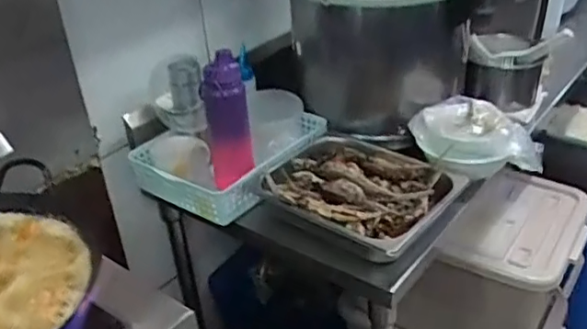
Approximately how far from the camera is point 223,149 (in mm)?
1135

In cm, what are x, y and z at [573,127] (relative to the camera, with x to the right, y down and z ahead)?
(78.2, -10.4, 168.8)

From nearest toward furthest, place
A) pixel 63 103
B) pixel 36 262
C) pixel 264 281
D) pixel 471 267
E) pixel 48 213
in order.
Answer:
pixel 36 262, pixel 48 213, pixel 63 103, pixel 471 267, pixel 264 281

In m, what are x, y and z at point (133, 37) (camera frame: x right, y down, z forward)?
(-0.355, -0.284, 1.345)

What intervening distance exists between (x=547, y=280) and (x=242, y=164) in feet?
2.257

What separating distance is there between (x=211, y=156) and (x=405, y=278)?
0.439 metres

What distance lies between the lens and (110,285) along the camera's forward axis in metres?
0.865

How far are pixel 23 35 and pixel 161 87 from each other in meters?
0.254

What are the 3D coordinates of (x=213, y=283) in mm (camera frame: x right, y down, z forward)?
(-189, 283, 1436)

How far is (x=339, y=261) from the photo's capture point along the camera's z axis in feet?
3.297

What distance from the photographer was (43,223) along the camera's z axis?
0.871 metres

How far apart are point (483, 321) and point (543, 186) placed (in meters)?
0.355

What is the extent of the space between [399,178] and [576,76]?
816mm

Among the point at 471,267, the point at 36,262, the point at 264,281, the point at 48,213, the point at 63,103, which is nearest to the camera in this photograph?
the point at 36,262

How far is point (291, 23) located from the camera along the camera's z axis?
1.288m

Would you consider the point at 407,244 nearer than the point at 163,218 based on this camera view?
Yes

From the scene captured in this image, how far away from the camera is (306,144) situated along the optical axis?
1.182 m

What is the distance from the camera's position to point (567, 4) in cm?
209.3

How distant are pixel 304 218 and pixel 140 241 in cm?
54.1

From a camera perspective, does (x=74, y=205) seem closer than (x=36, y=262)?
No

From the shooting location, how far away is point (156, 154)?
1166mm

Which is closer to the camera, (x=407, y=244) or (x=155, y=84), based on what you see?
(x=407, y=244)

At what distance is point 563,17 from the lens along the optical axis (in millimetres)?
2098
